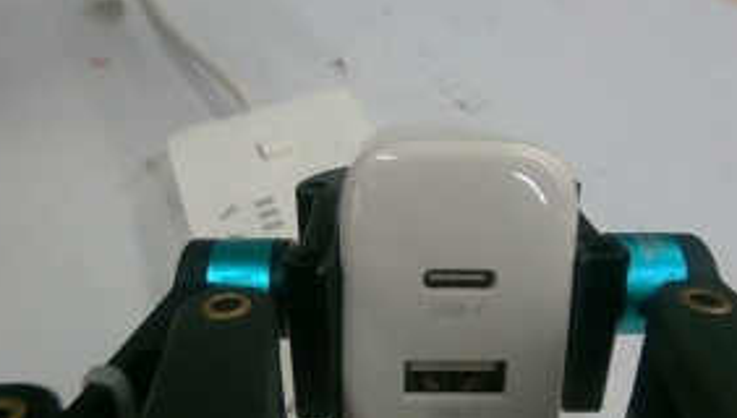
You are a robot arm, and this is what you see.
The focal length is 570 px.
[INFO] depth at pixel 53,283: 24.4 cm
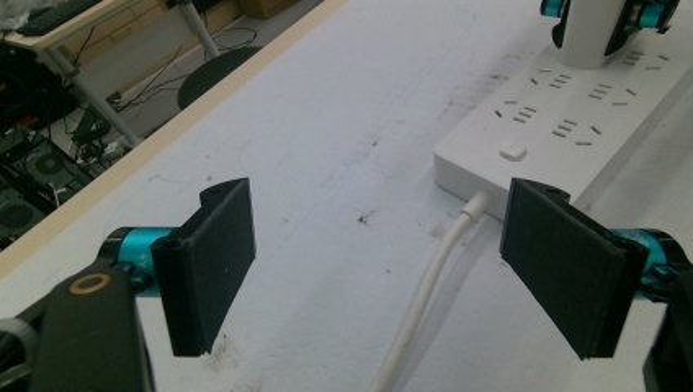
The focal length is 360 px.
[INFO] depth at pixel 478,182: 20.9 cm
